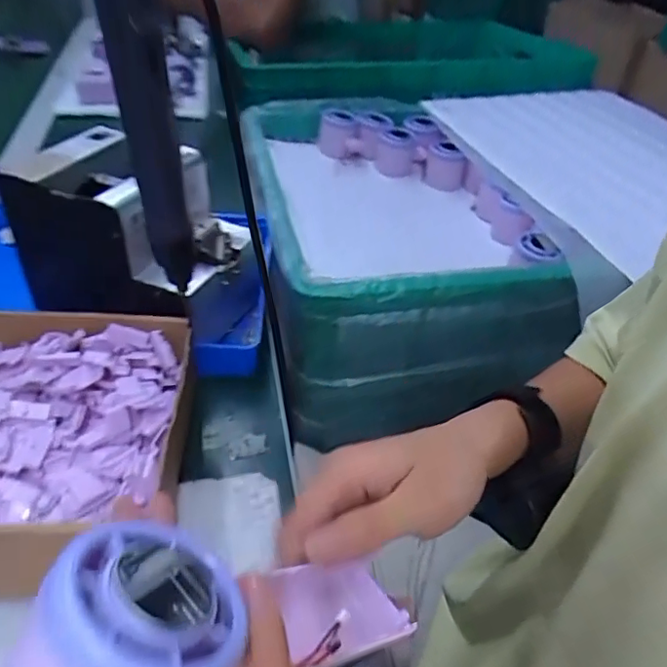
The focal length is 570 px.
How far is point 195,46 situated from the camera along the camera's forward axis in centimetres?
102.9

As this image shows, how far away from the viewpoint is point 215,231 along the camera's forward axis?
0.507 metres

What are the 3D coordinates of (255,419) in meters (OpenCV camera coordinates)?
(-0.066, 0.073, 0.481)

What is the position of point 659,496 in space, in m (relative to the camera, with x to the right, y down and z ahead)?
(0.143, 0.071, 0.249)

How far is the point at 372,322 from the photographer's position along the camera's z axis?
1.831ft

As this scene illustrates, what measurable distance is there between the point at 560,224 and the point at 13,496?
57.9 centimetres

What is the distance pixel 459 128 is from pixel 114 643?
90.3 cm

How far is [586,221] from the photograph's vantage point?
1.044 meters

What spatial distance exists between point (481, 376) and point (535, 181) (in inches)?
20.70

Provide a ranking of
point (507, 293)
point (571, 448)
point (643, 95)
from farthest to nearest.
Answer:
point (643, 95)
point (507, 293)
point (571, 448)

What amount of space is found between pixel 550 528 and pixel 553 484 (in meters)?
0.030

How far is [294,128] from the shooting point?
848 mm

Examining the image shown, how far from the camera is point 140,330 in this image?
0.454 meters

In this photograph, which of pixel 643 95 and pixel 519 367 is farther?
pixel 643 95

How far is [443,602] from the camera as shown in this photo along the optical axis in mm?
452

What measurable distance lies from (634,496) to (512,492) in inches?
3.56

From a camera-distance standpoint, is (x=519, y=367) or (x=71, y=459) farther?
(x=519, y=367)

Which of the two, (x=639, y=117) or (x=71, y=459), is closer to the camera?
(x=71, y=459)

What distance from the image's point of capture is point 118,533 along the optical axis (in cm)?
16.8

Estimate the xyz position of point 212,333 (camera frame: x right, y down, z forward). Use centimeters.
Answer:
(-11.2, 0.0, 52.6)

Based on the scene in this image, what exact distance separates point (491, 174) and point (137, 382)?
0.492 meters

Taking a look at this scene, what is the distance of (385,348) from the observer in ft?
1.924

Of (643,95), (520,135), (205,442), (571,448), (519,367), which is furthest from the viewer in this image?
(643,95)
